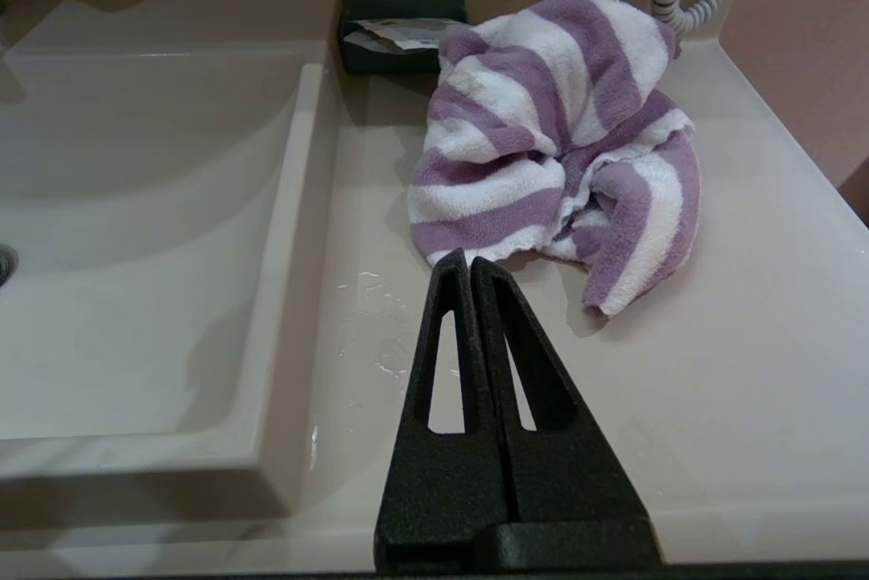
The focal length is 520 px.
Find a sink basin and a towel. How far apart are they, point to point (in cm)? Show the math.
Sink basin: pixel (113, 385), depth ≈ 31.6 cm
Towel: pixel (557, 171), depth ≈ 31.1 cm
Offset in the image plane ≈ 30.0 cm
Depth offset = 31.6 - 31.1 = 0.5 cm
Total distance = sqrt(offset in the image plane^2 + depth offset^2) = sqrt(30.0^2 + 0.5^2) = 30.0 cm
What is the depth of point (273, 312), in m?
0.24
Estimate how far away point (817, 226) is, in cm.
32.8
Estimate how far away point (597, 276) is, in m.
0.28
